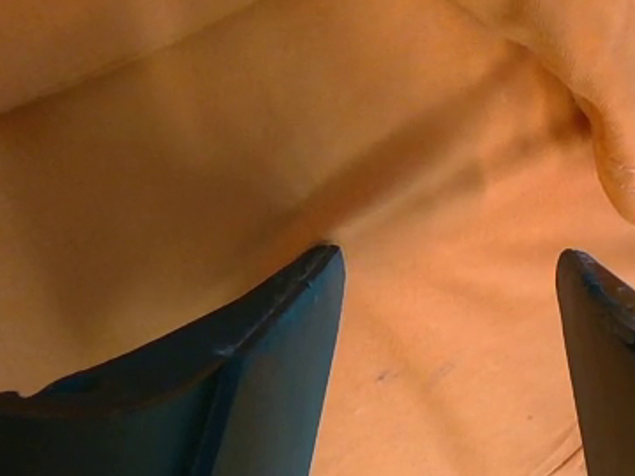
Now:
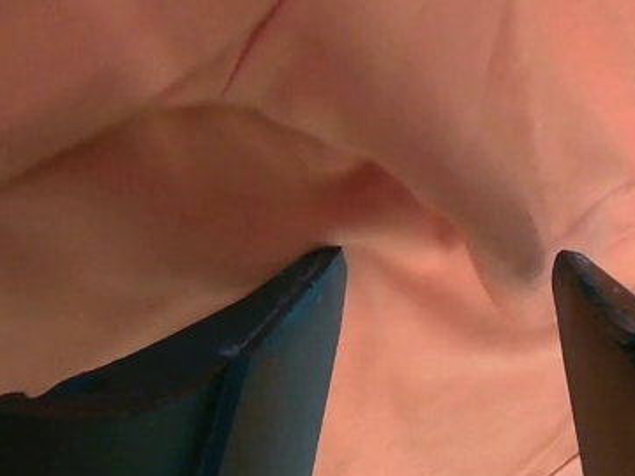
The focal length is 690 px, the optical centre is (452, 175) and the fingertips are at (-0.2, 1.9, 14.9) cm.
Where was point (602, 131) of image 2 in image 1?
out of view
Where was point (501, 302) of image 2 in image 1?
[622, 203]
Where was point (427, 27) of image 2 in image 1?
out of view
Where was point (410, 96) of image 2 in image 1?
out of view
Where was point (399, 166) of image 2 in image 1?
[550, 54]
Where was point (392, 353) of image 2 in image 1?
[503, 257]
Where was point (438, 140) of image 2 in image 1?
[586, 34]
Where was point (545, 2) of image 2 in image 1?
out of view
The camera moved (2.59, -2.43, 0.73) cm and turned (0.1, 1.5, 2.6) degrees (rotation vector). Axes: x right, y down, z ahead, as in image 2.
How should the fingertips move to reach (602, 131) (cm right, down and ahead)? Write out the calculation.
In image 1: out of view, so can't triangulate
Estimated depth ≈ 18.6 cm
Right of the camera = (x - centre x) × depth / focal length = (602 - 452) × 18.6 / 690 = 4.0 cm
Down from the camera = (y - centre y) × depth / focal length = (131 - 175) × 18.6 / 690 = -1.2 cm
From the fingertips = (right, down, depth) - fingertips = (4.0, -1.2, 18.6) - (-0.2, 1.9, 14.9) = (4.2, -3.1, 3.7) cm
Between the fingers? no
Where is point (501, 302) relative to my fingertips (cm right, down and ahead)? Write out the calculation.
In image 1: (622, 203)
Lens distortion: small
Without the rotation = (622, 203) rotated by (-0.1, -1.5, -2.6) degrees = (604, 197)
Parallax in y = 197 - 302 = -105 px
Pixels from centre = 197 - 175 = 22 px
Depth = (focal length × move down - pixels from centre × move ahead) / parallax = (690 × (-2.43) - 22 × 0.73) / (-105) = (-1676.7 - 16.06) / (-105) = -1692.76 / (-105) = 16.1 cm
Right of the camera = (x - centre x) × depth / focal length = (501 - 452) × 16.1 / 690 = 1.1 cm
Down from the camera = (y - centre y) × depth / focal length = (302 - 175) × 16.1 / 690 = 3.0 cm
From the fingertips = (right, down, depth) - fingertips = (1.1, 3.0, 16.1) - (-0.2, 1.9, 14.9) = (1.3, 1.1, 1.2) cm
Between the fingers? maybe
